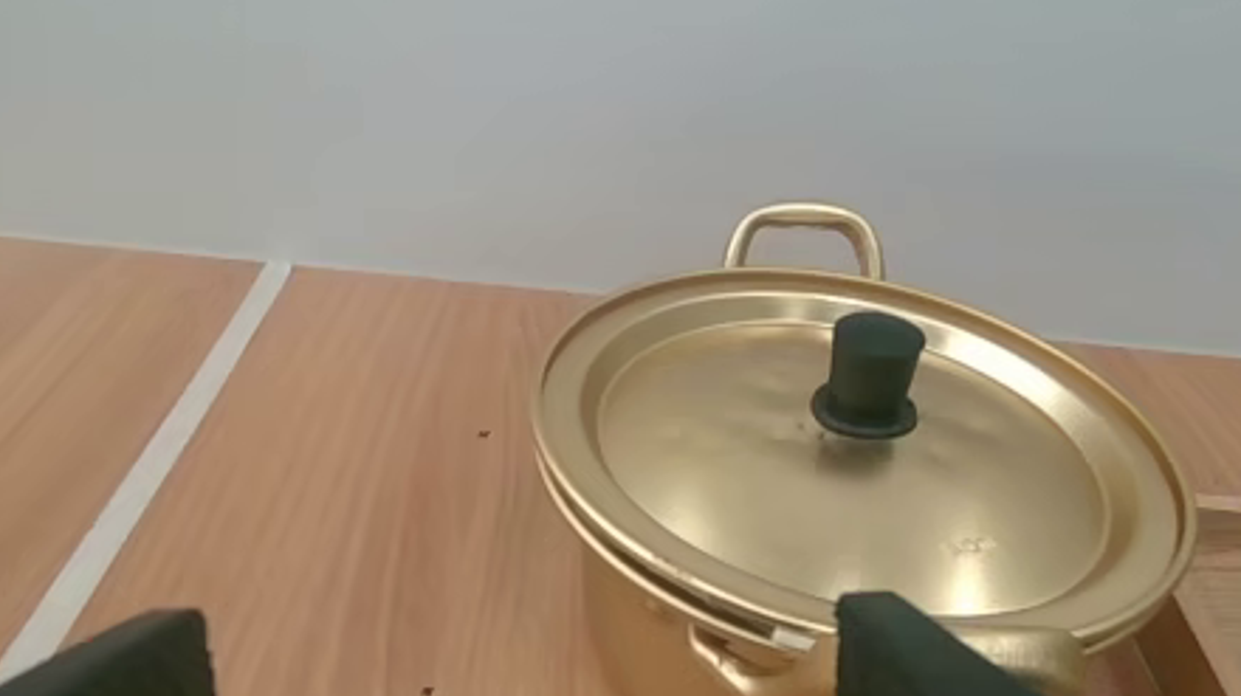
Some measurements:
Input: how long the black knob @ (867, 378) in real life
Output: 3.3 centimetres
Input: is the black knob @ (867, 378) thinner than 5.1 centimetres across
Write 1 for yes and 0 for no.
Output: 1
